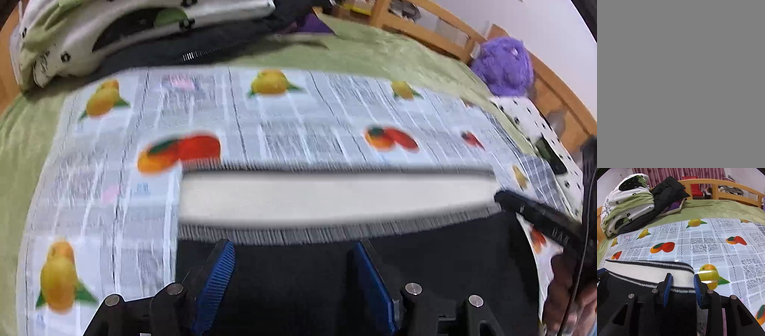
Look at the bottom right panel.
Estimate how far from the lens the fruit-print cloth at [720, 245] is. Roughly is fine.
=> Around 21 cm
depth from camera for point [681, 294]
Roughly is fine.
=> Around 10 cm
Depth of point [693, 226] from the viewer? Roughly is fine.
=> Around 30 cm
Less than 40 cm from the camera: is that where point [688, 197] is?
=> Nope
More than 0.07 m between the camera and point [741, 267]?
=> Yep
